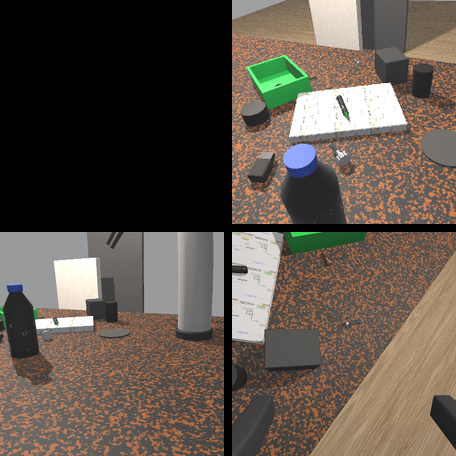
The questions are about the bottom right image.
<question>Report the depth value at point (342, 319). No need to be exact. Don't use digits.</question>
<answer>Fifteen inches</answer>
<question>The bolt located at (352, 322) and the block located at (291, 349): which of them is farther from the lens?</question>
<answer>The bolt</answer>
<question>How far away from the viewer does point (438, 334) sit? No need to be exact. Don't use digits.</question>
<answer>Fifty-eight inches</answer>
<question>Please compare point (394, 451) and point (272, 347) and say which is nearer to the camera.</question>
<answer>Point (272, 347)</answer>
<question>What is the depth value of point (301, 271)? No need to be exact. Don't use digits.</question>
<answer>Fifteen inches</answer>
